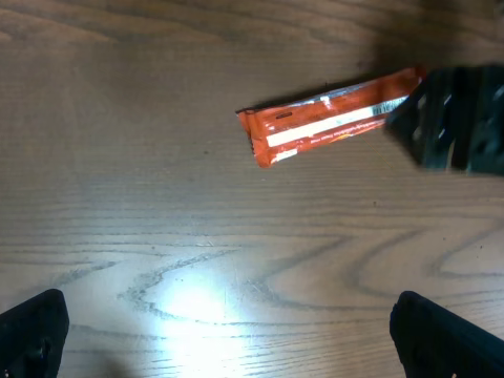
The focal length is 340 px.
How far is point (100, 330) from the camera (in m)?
0.293
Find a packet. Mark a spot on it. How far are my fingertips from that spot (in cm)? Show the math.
Where the fingertips would meet: at (223, 310), depth ~ 9.5 cm
Packet: at (291, 127), depth ~ 30.5 cm
Forward = object depth - fingertip depth = 30.5 - 9.5 = 21.0 cm
Right of the fingertips ~ 5.9 cm
Down from the fingertips ~ -9.0 cm
Distance = sqrt(forward**2 + right**2 + down**2) = sqrt(21.0**2 + 5.9**2 + (-9.0)**2) = 23.6 cm
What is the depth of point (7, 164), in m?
0.263
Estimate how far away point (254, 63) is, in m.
0.295
